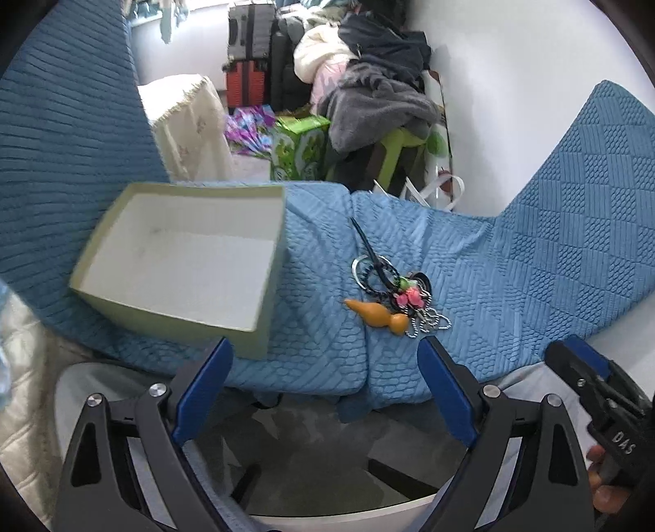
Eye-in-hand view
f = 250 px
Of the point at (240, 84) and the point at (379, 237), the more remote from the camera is the point at (240, 84).
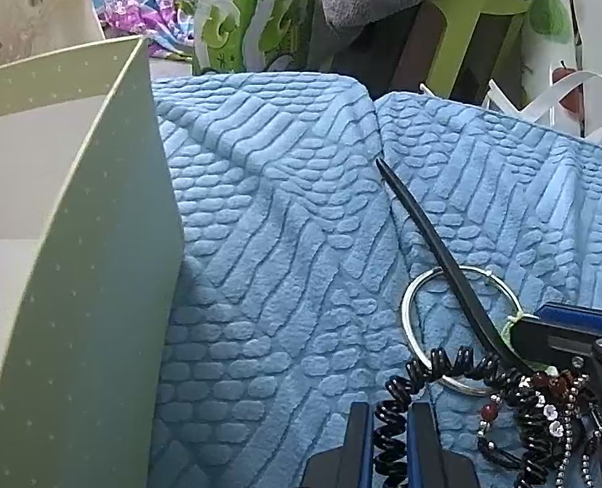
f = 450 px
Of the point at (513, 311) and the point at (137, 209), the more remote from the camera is the point at (513, 311).
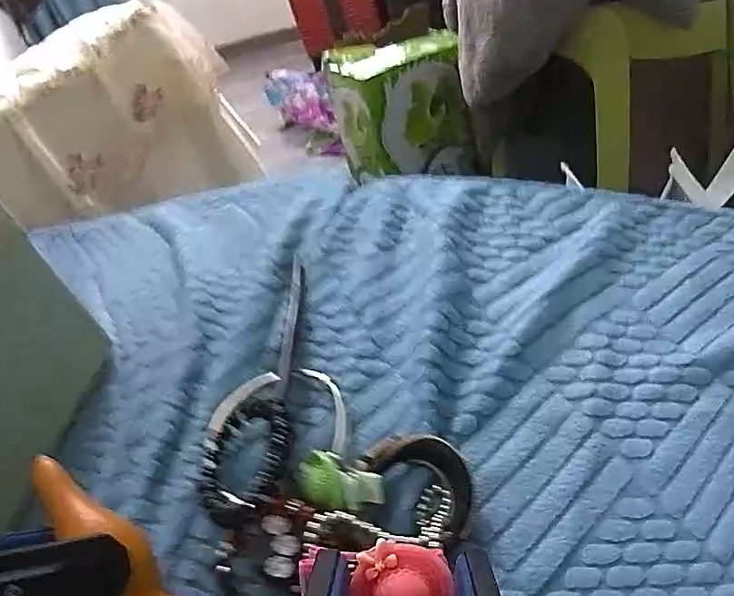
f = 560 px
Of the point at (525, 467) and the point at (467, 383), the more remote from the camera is the point at (467, 383).
